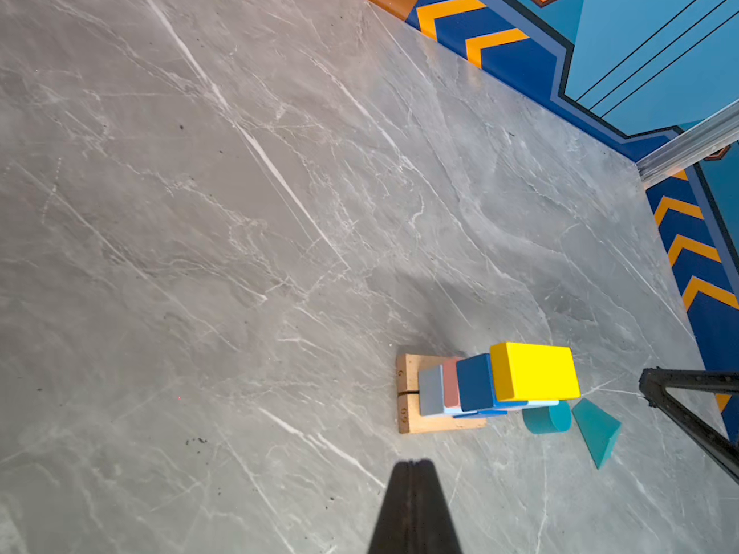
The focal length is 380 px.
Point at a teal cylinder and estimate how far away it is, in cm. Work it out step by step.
Pixel: (551, 419)
Edge pixels: (525, 424), (571, 414)
Size in the image = sqrt((571 - 525)^2 + (424 - 414)^2) = 47 px
Physical size ≈ 4.1 cm
Distance from the camera = focal length * physical size / size in the image = 380 * 4.1 / 47 = 33.1 cm
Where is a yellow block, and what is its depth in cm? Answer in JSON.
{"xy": [532, 369], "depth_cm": 22.7}
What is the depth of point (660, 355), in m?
0.535
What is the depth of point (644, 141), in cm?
75.4
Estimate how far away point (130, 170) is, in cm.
24.2
